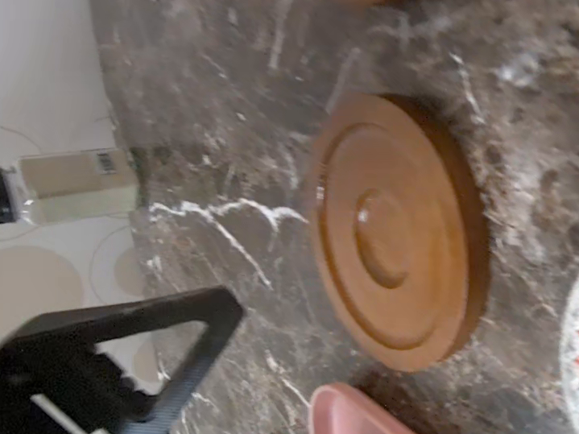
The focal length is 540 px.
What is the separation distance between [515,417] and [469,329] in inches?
1.42

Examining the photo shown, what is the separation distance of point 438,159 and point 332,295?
0.347ft

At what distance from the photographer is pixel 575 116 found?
144 millimetres

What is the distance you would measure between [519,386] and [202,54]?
0.277 meters

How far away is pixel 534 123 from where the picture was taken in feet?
0.517

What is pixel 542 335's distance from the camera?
0.551 feet

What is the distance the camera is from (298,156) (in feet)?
0.973

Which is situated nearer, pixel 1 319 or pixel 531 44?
pixel 531 44

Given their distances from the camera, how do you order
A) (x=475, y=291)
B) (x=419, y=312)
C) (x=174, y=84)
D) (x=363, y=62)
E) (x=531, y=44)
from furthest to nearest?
(x=174, y=84) > (x=363, y=62) > (x=419, y=312) > (x=475, y=291) > (x=531, y=44)

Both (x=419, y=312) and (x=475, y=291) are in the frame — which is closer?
(x=475, y=291)

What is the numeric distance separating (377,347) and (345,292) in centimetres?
3.1

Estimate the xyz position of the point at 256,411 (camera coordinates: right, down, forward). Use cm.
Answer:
(-2.2, 13.9, 43.1)

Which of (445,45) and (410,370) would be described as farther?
(410,370)

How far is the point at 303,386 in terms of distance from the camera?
0.345m

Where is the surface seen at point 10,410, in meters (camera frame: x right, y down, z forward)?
(-0.093, 0.065, 0.227)

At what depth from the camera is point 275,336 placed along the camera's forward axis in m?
0.370

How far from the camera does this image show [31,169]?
0.528 metres

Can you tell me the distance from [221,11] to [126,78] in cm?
20.4

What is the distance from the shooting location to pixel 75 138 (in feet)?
2.118

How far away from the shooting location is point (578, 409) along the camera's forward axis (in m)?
0.148

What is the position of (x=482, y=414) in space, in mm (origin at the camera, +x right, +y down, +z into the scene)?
(76, 74, 203)

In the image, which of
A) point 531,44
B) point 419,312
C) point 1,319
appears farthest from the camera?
point 1,319

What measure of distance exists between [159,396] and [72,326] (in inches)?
1.64
